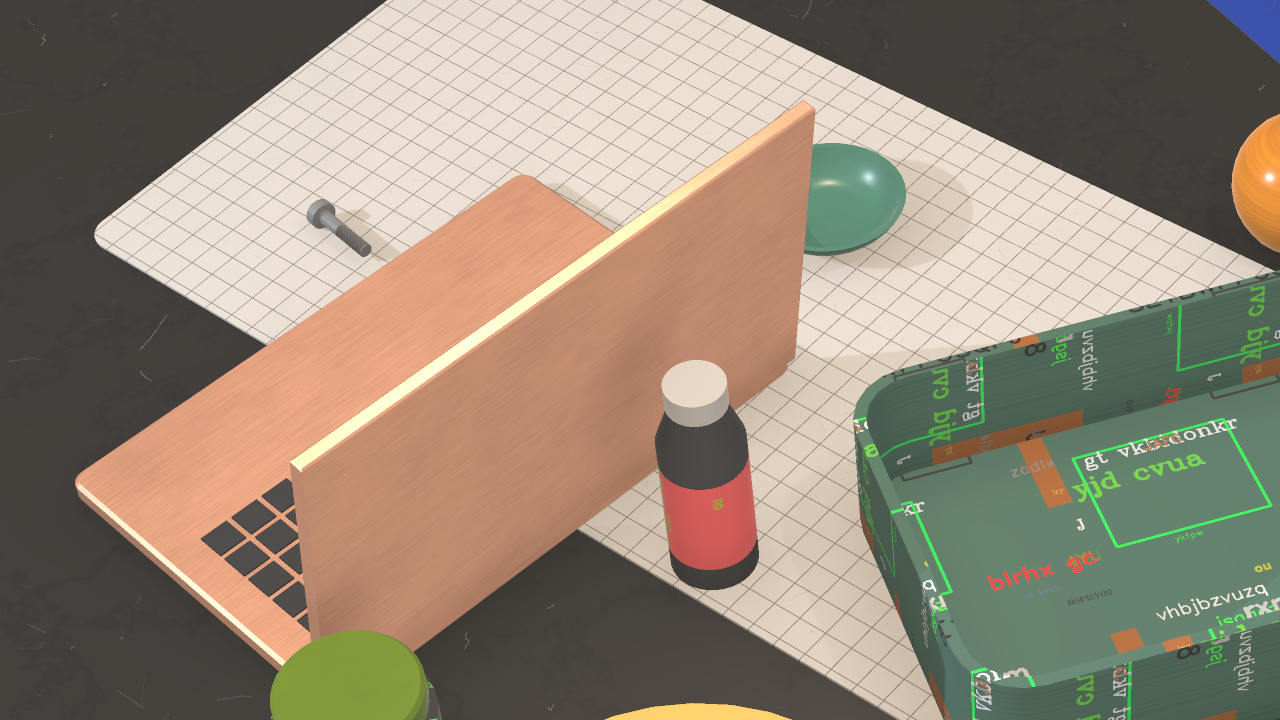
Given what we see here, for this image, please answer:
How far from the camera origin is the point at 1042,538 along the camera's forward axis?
1.578 m

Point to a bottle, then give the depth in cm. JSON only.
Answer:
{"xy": [705, 479], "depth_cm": 152.3}

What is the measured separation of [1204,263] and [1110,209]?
63 millimetres

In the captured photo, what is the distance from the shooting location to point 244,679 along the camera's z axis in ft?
5.149

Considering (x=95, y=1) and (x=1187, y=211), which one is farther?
(x=95, y=1)

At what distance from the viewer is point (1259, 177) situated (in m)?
1.662

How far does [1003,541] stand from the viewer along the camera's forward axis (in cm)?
157.9

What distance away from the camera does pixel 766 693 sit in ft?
5.033

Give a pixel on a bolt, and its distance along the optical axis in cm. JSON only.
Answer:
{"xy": [328, 219], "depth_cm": 177.1}

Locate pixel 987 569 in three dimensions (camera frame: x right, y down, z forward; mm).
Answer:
(165, 99, 1568)

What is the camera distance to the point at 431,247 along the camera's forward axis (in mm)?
1746

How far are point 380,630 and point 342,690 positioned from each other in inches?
3.81

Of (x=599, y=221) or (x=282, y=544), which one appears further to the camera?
(x=599, y=221)

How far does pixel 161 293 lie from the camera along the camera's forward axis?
69.33 inches

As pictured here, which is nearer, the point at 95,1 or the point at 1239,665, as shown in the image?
the point at 1239,665

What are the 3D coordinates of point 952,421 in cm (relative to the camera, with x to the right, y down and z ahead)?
(15.1, 3.0, 159.9)

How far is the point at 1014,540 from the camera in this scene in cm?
157.9

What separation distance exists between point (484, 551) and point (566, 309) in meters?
0.148

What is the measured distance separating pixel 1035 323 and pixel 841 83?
216 millimetres
